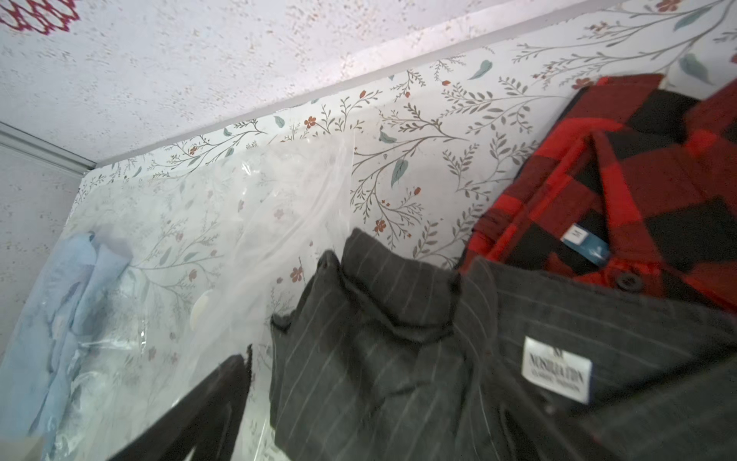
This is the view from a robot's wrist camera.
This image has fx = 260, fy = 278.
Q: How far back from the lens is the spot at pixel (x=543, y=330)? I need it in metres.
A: 0.157m.
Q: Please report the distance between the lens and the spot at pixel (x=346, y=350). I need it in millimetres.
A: 151mm.
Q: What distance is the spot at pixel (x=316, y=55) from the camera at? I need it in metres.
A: 0.359m.
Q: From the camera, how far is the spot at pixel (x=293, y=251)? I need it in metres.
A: 0.305m.
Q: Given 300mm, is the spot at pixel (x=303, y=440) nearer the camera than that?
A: Yes.
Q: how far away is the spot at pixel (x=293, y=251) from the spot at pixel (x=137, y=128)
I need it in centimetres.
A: 46.4cm.
